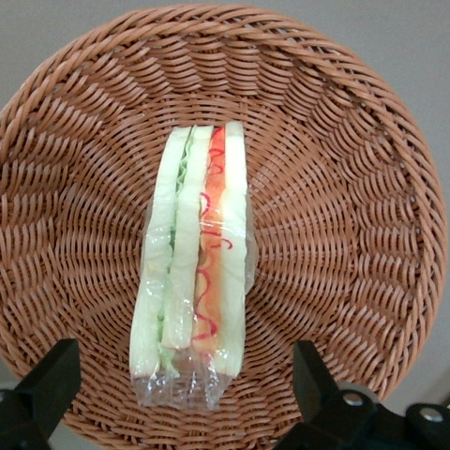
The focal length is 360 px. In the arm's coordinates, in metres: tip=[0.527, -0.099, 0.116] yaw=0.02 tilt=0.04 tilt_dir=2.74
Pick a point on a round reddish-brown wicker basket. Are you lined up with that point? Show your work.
Round reddish-brown wicker basket: at (355, 215)
Going straight down, the gripper lands at: (189, 346)
Error right in the image ≈ 0.107 m
Error up in the image ≈ 0.048 m
Image right, in the arm's axes = (cos(yaw), sin(yaw)) = (cos(0.02), sin(0.02)) = (1.000, 0.020)
Image up, in the arm's axes = (-sin(yaw), cos(yaw)) = (-0.020, 1.000)
Move = error right × image right + error up × image up = 0.107 × (1.000, 0.020) + 0.048 × (-0.020, 1.000) = (0.106, 0.050) m
Target = tip + move = (0.527, -0.099) + (0.106, 0.050) = (0.633, -0.049) m
Length of the move = √(0.106² + 0.050²) = 0.117 m
Lined up (within 0.02 m)? 0.117 ≥ 0.02, so no
